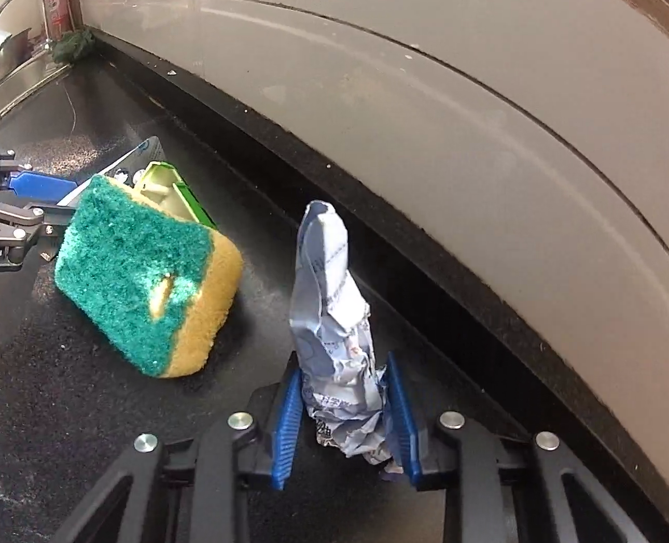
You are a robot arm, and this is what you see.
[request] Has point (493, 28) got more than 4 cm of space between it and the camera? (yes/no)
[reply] yes
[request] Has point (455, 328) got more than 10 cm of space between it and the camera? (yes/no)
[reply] yes
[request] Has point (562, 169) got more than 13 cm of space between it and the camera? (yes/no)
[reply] no
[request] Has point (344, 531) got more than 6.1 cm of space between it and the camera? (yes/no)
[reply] yes
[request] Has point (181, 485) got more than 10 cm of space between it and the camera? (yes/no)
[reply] no
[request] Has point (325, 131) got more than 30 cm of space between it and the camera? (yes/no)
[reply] no
